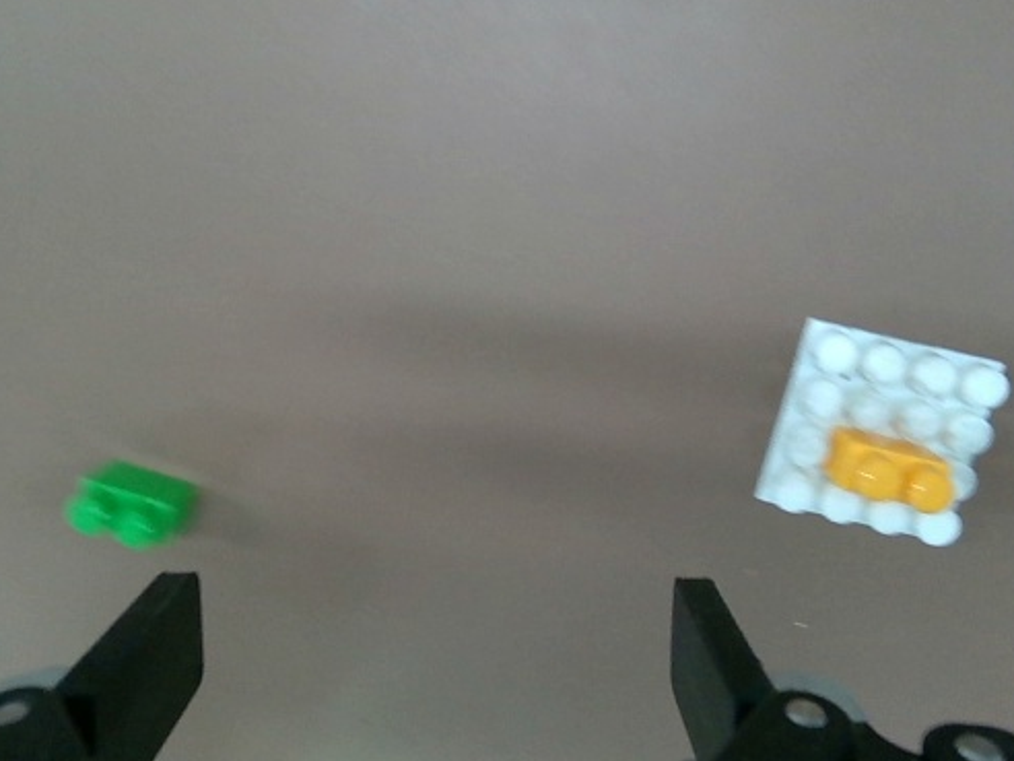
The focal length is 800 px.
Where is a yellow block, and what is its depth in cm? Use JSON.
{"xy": [876, 467], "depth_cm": 48.0}
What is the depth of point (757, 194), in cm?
50.8
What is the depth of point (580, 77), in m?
0.50
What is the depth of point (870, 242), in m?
0.51
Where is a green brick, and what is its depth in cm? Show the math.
Pixel: (124, 500)
Edge pixels: (77, 489), (188, 522)
Size in the image = √((188 − 77)² + (522 − 489)²) = 116 px
Physical size ≈ 7.5 cm
Depth = focal length × physical size / size in the image = 800 × 7.5 / 116 = 51.7 cm
